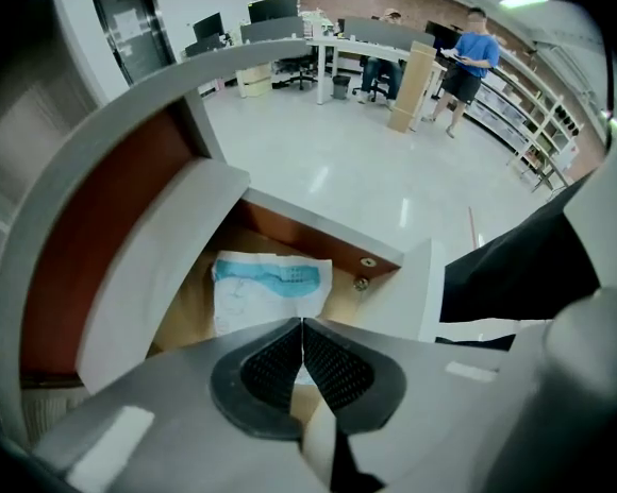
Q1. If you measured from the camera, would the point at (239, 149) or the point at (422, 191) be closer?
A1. The point at (422, 191)

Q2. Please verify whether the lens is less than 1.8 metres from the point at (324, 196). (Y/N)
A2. Y

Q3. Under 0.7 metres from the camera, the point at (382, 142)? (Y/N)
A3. N

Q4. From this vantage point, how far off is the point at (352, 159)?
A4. 1.063 metres

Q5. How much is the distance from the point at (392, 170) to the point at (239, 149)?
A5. 1.210 metres

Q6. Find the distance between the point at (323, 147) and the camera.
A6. 1.121 metres

